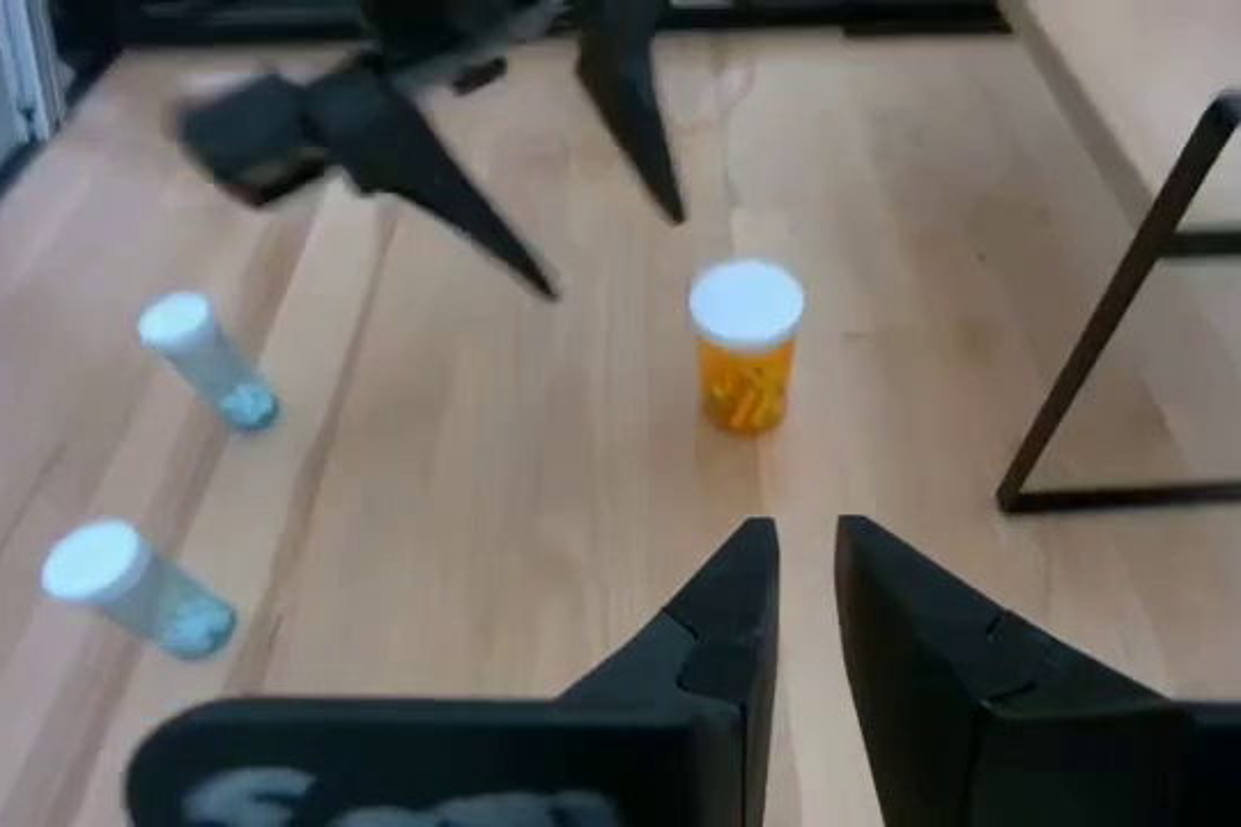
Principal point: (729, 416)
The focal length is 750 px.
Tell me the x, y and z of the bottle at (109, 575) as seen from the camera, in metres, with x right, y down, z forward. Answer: -0.189, 0.048, 0.224
